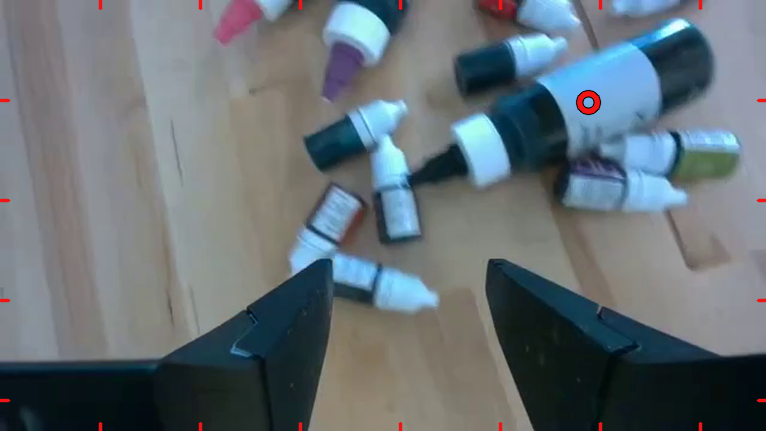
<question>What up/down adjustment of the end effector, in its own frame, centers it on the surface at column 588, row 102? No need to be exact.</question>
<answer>up: 0.04 m</answer>
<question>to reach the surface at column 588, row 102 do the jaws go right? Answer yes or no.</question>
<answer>yes</answer>
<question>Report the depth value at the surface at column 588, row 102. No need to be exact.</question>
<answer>about 0.14 m</answer>
